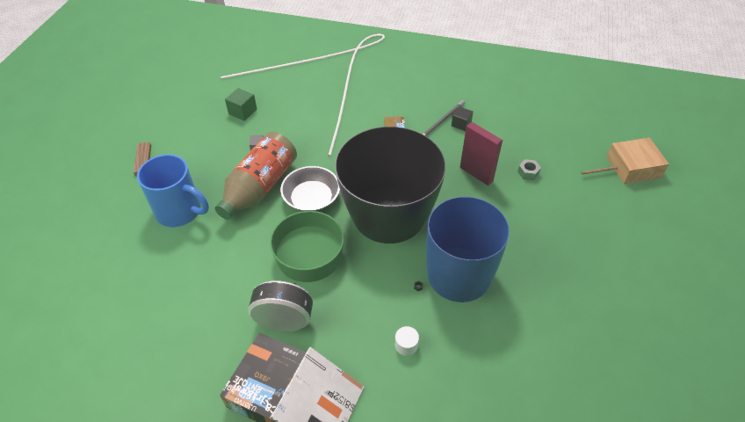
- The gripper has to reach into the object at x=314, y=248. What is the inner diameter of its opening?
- 10.6 cm
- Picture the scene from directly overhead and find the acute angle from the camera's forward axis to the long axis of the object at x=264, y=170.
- 28°
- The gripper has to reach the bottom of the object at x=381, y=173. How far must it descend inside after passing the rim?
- 11.7 cm
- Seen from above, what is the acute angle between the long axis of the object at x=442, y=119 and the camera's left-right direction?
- 49°
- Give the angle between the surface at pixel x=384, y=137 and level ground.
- 84°
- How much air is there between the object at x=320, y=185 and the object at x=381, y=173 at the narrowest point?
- 2.0 cm
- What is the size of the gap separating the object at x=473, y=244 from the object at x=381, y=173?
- 2.1 cm
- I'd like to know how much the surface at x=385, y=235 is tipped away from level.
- 76°
